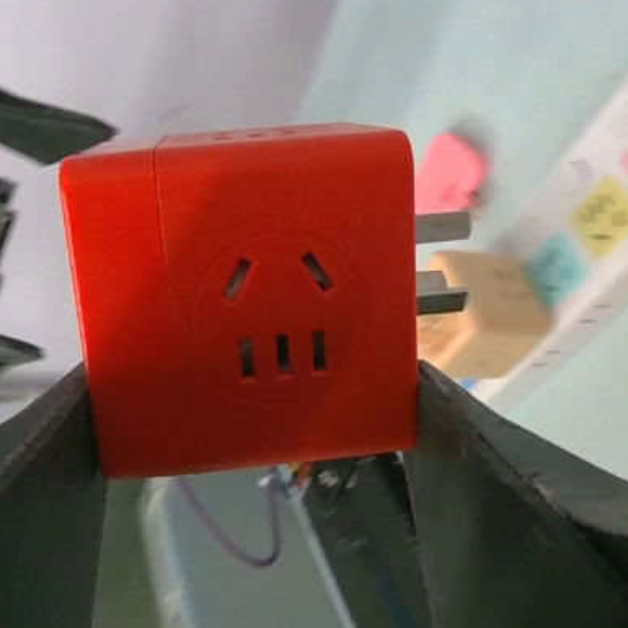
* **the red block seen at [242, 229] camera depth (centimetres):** 11.7
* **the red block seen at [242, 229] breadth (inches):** 2.3
